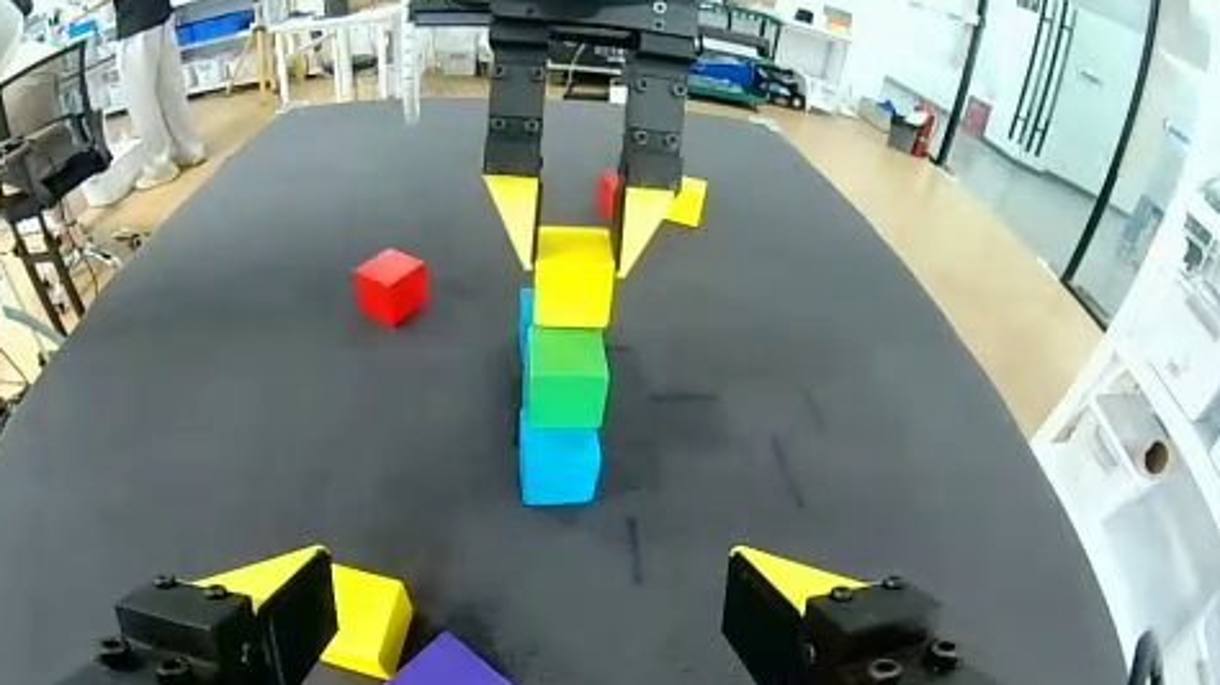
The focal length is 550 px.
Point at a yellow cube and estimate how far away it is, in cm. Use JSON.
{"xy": [575, 256], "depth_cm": 20.8}
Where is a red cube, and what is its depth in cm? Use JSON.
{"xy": [392, 281], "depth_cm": 29.0}
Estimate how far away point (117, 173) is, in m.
2.07
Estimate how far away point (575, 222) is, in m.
0.41
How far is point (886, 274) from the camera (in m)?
0.40
